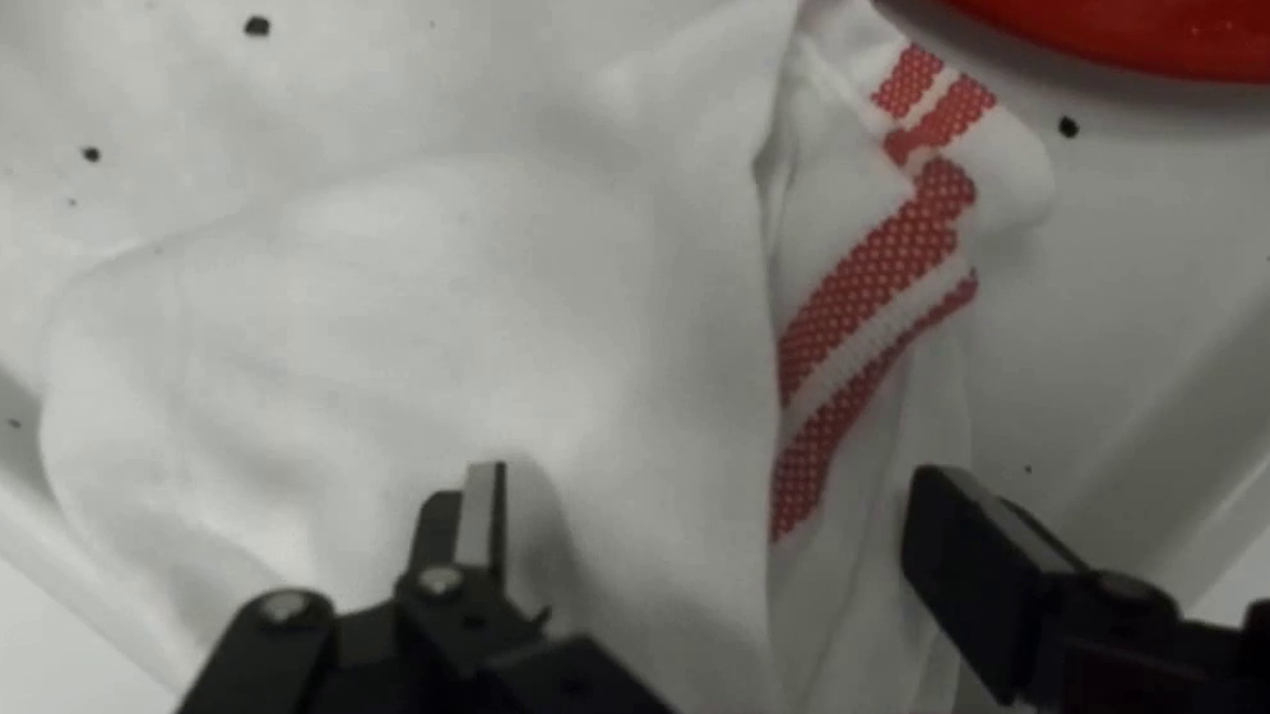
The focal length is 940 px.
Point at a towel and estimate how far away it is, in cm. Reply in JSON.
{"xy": [625, 288], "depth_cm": 15.4}
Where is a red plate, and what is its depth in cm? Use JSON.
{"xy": [1214, 14], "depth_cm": 17.2}
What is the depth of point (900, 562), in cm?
17.2
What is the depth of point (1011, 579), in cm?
13.7
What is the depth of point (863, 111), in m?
0.155
